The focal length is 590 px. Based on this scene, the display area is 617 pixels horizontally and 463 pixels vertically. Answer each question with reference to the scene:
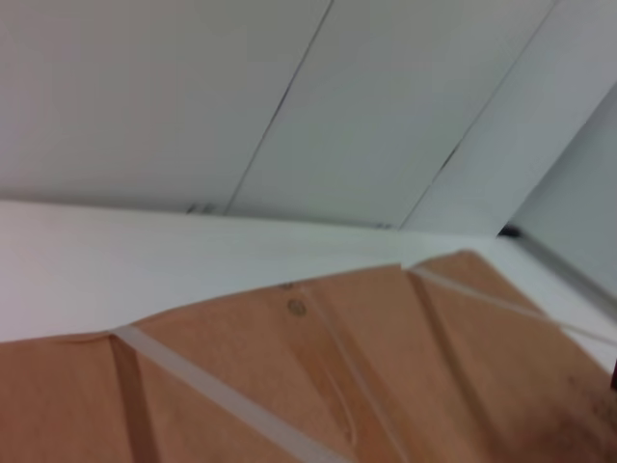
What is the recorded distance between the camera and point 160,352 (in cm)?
37.2

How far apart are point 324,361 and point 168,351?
120 millimetres

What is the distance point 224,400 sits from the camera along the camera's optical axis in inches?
14.18

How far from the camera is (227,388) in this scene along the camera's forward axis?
0.37 m

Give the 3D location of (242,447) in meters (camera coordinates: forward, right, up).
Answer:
(0.337, -0.034, -0.121)

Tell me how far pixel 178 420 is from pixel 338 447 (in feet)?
0.34

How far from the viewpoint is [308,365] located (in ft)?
1.39

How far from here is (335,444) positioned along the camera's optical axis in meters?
0.37

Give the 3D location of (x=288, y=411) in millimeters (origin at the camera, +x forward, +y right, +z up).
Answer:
(376, -9, -113)

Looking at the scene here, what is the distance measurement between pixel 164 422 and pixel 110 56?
0.27 metres

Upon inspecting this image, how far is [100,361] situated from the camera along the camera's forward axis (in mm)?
346

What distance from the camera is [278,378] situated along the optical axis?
0.40m

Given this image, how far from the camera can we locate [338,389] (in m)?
0.42

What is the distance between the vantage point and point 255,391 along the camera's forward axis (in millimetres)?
378

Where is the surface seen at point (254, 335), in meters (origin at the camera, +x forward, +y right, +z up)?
(0.425, -0.035, -0.073)

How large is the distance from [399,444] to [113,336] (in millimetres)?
201
